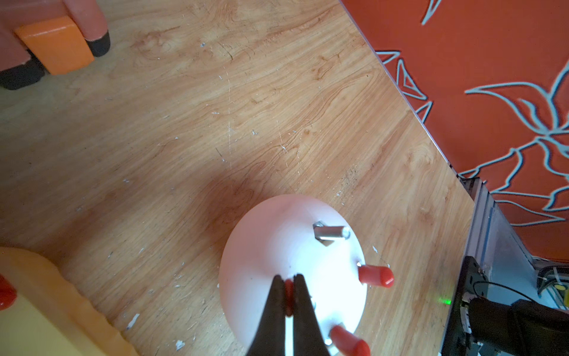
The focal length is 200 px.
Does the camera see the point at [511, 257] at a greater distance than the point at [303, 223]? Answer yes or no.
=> yes
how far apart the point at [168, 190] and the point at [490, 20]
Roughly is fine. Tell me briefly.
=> Roughly 573 millimetres in a straight line.
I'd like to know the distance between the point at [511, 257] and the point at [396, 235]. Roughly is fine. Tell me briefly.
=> Just about 405 millimetres.
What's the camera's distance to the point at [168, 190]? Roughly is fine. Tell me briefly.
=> About 196 millimetres.
